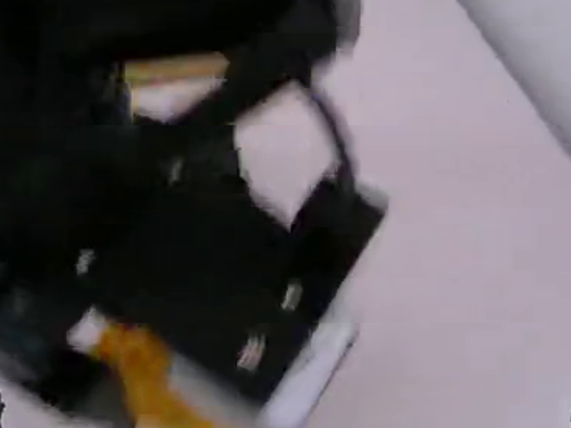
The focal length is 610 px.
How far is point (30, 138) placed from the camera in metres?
0.145

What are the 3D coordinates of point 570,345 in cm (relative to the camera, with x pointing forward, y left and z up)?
(40.6, -19.0, -8.7)

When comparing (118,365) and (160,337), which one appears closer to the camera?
(160,337)

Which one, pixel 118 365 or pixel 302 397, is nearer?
pixel 302 397

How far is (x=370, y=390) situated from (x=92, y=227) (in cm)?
25.2

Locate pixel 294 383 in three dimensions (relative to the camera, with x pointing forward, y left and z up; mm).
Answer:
(153, -2, -42)

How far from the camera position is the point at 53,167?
0.153m

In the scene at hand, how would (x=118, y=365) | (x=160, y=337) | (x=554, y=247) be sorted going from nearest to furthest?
(x=160, y=337)
(x=118, y=365)
(x=554, y=247)

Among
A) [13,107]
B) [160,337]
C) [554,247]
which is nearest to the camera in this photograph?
[13,107]

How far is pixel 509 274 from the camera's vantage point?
43.2cm

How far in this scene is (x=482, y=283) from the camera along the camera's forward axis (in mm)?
426

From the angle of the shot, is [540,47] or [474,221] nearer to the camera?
[474,221]

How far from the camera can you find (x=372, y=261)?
0.425 m

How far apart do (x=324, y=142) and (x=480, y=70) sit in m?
0.184

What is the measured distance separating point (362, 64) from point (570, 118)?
0.188 m

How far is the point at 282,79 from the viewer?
12.7 centimetres

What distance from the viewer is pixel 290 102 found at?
0.502 m

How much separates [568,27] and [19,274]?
49.5 centimetres

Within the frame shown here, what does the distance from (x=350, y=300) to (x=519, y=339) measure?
0.375 feet

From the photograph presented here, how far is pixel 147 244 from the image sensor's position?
0.580ft

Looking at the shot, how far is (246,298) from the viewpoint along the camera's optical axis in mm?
161

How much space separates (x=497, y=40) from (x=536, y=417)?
0.375m

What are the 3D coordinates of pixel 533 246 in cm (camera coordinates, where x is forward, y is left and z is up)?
(44.8, -18.3, -2.4)
